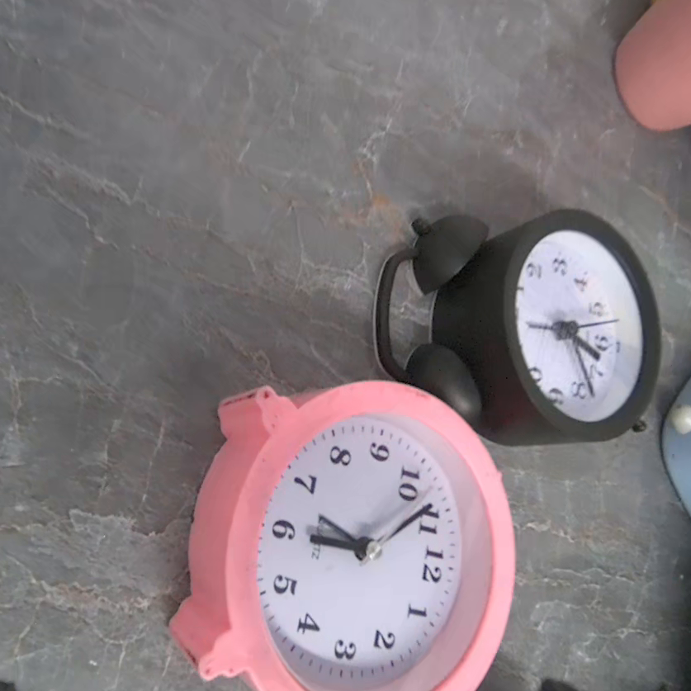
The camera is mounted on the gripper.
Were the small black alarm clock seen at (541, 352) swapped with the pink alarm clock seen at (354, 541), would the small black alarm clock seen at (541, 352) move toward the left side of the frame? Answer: yes
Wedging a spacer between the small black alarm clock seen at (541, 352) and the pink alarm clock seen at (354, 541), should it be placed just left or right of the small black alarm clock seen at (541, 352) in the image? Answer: left
